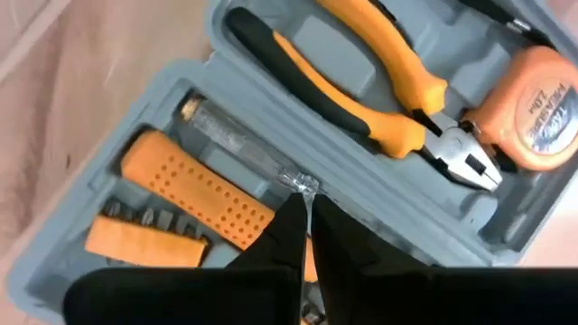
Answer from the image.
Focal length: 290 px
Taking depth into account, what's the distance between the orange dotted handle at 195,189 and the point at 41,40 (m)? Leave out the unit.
0.097
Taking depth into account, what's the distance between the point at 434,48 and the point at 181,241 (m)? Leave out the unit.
0.162
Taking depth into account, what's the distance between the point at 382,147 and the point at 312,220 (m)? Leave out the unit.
0.070
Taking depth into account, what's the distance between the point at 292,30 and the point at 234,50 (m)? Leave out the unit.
0.032
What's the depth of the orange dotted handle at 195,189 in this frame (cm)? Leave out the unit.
13.0
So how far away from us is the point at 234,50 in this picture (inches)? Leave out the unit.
5.0
